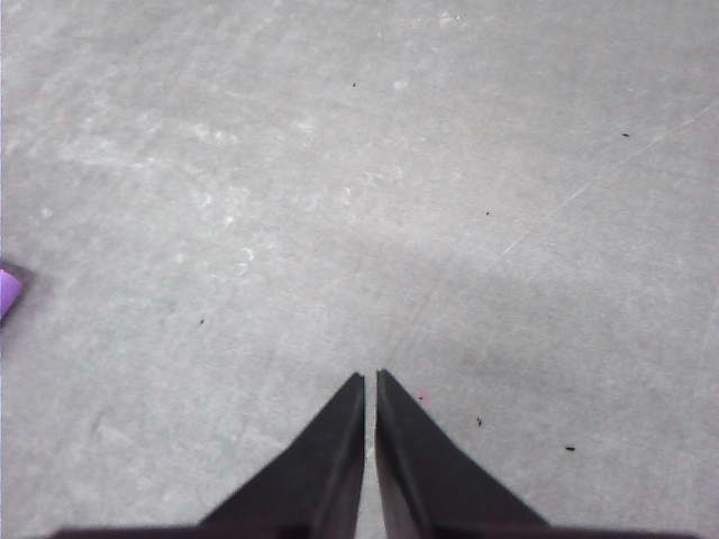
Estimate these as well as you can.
Of the surface at (528,372) and the surface at (139,245), the one farther from the camera is the surface at (139,245).
The surface at (342,60) lies at a distance from the surface at (552,248) of about 253mm.
The camera is separated from the surface at (75,354) by 346mm.
